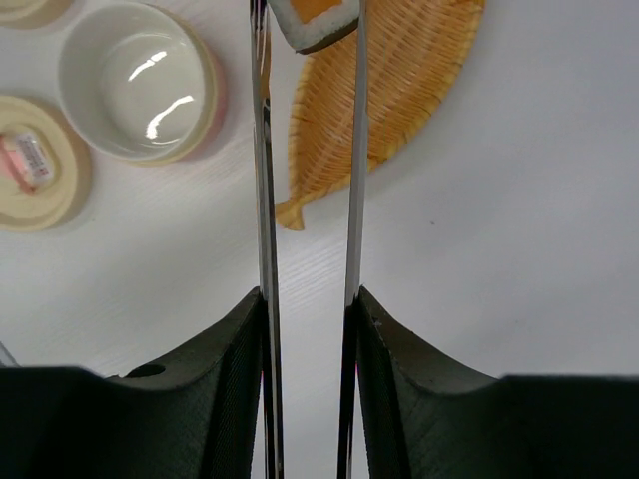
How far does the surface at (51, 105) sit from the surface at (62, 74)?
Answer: 2.9 in
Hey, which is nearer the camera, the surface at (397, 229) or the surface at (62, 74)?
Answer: The surface at (62, 74)
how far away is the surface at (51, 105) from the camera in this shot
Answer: 13.2 in
